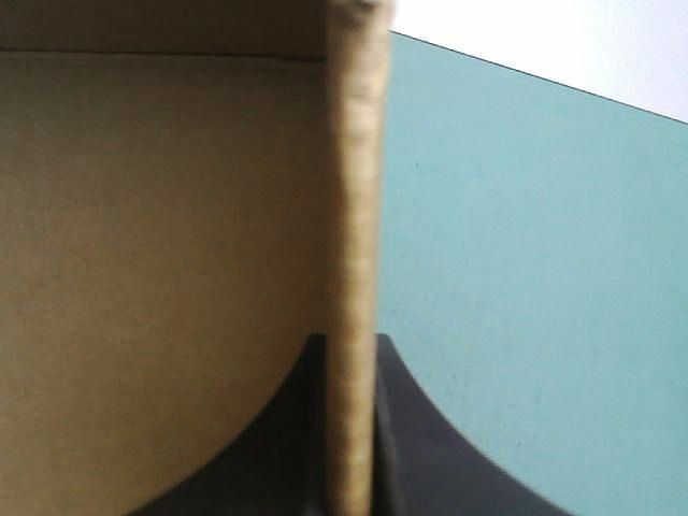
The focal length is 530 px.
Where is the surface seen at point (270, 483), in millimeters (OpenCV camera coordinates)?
(-9, 31, 66)

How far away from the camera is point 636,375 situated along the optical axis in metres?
0.451

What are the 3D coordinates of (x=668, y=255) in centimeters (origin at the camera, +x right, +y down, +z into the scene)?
(29.8, 2.0, 49.2)

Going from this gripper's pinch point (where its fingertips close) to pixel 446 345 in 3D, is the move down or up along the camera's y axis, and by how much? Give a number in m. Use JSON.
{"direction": "down", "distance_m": 0.060}

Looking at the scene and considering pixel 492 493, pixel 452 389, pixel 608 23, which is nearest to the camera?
pixel 492 493

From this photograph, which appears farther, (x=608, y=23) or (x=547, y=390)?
(x=608, y=23)

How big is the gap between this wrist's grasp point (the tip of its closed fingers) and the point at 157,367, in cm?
7.0

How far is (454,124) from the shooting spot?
0.502 m

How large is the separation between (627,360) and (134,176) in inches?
17.35

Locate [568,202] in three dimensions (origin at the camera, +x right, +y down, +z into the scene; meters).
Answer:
(0.208, -0.028, 0.494)

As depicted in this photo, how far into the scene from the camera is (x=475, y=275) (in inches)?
18.14

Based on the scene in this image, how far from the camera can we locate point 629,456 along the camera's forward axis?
0.428 m

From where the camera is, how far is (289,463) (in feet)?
0.232

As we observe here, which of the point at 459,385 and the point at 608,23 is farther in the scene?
the point at 608,23

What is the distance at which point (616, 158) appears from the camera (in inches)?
20.33

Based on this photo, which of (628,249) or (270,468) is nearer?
(270,468)

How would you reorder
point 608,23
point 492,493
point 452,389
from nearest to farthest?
point 492,493, point 452,389, point 608,23

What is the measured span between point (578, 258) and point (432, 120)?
182 millimetres

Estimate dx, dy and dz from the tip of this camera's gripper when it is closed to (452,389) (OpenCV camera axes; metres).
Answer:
(0.086, 0.093, 0.304)

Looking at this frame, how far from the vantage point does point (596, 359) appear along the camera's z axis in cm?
45.1

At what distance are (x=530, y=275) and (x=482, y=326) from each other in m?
0.066

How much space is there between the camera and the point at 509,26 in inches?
20.84

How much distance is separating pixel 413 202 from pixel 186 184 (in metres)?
0.332

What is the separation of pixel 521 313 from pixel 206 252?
0.358 m

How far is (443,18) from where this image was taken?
0.519 meters

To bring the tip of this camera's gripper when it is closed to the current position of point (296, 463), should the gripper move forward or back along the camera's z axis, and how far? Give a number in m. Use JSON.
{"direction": "back", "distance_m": 0.052}

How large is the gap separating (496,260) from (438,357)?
0.102m
